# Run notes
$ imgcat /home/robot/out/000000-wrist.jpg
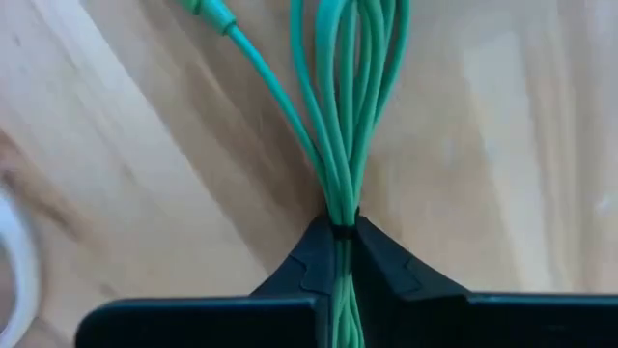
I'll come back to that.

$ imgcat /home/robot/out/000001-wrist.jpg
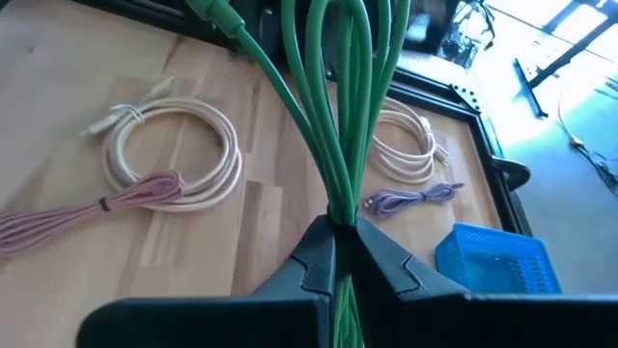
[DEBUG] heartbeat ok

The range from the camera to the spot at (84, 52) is 38.1 centimeters.
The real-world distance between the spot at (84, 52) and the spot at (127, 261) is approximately 27.2 centimeters.
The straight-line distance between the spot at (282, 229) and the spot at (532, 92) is 331.7 centimeters.
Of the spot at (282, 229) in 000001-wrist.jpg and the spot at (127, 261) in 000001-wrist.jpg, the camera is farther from the spot at (282, 229) in 000001-wrist.jpg.
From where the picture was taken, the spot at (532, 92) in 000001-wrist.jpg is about 285.4 centimeters away.
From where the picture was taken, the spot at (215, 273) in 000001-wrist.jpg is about 30.8 centimeters away.
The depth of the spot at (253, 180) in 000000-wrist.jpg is 10.1 centimeters.
